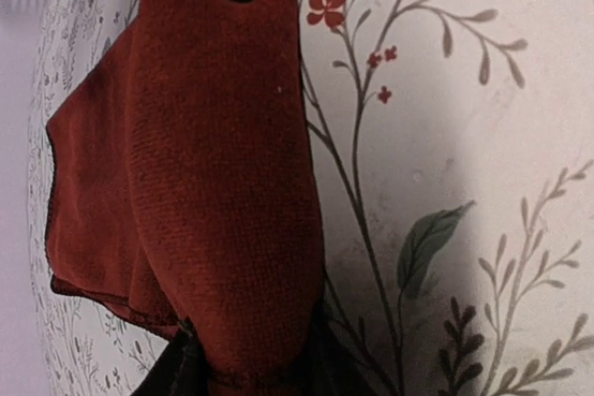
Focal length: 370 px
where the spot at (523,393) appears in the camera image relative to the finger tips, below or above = below
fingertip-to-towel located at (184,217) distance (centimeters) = 3.9
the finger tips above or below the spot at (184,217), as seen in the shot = below
